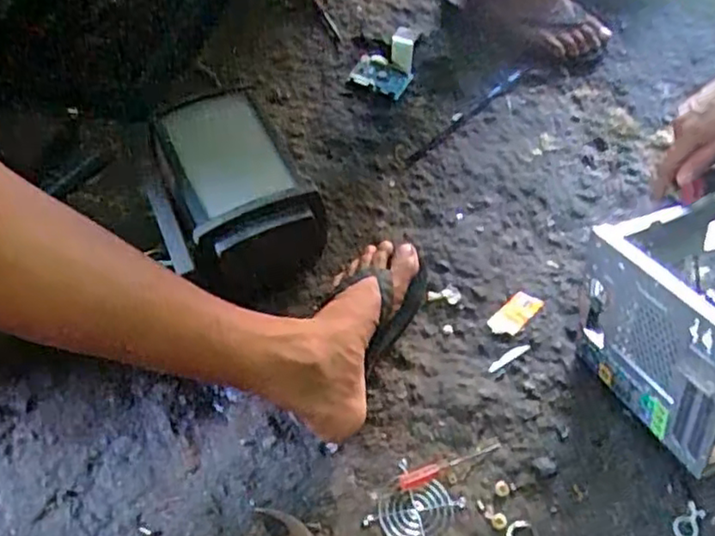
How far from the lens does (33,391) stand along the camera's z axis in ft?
2.366

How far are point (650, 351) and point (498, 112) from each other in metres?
0.453

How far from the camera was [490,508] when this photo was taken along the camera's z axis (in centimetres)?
67.9

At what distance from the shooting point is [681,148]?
72.2cm

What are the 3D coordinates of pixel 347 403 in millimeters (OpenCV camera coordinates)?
(-10, 133, 663)

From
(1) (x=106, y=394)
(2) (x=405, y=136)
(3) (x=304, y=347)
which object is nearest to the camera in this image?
(3) (x=304, y=347)

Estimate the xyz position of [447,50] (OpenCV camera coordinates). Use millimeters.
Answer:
(138, -334, 1035)

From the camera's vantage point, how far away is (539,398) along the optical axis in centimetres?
74.8

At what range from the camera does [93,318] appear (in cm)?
54.9

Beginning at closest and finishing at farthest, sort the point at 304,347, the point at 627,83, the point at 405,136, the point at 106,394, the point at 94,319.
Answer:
the point at 94,319
the point at 304,347
the point at 106,394
the point at 405,136
the point at 627,83

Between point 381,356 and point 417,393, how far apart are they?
0.196ft

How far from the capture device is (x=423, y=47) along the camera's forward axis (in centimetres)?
101.9

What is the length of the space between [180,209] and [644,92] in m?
0.708

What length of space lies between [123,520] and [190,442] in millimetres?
95

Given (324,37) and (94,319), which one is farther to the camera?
(324,37)

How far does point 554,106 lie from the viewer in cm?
99.4

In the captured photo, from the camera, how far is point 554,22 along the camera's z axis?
103.0 cm

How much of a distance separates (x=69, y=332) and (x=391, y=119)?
55.2 cm

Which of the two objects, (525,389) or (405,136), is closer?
(525,389)

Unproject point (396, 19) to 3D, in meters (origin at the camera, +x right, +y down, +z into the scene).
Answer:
(0.062, -0.396, 1.074)

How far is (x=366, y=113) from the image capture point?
0.946 meters

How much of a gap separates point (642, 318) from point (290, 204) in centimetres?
36.6

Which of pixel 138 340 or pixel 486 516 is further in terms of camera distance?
pixel 486 516
